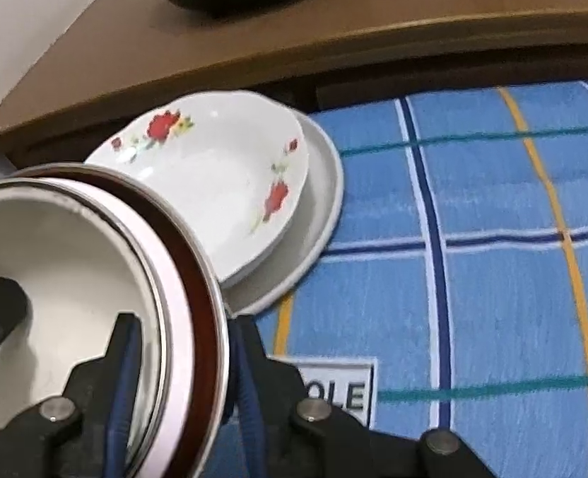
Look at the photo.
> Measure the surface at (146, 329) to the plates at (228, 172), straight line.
Approximately 19.0 centimetres.
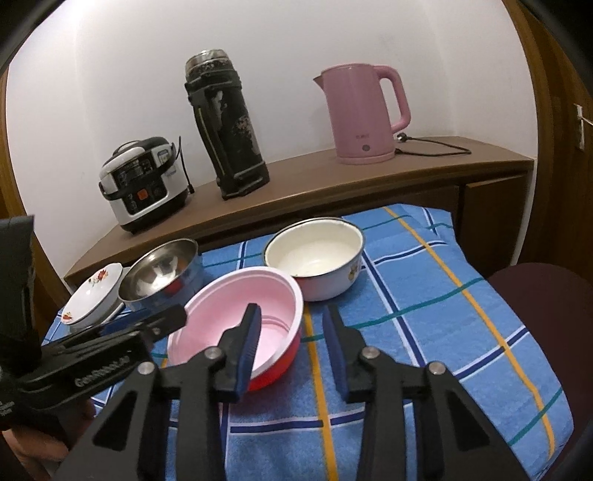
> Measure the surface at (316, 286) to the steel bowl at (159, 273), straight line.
Approximately 22.8 centimetres.
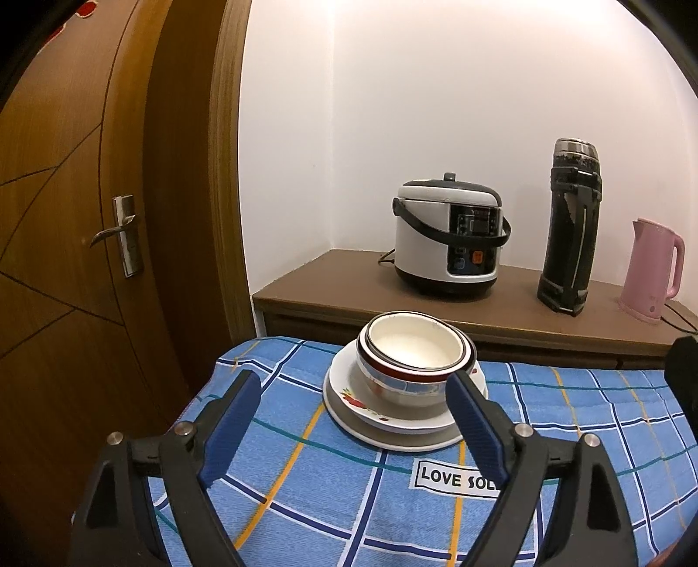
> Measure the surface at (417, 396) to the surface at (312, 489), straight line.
Approximately 12.8 centimetres.
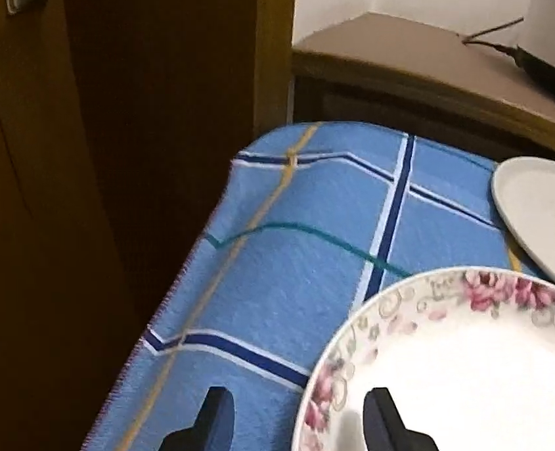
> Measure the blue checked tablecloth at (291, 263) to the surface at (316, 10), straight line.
Approximately 33.1 centimetres.
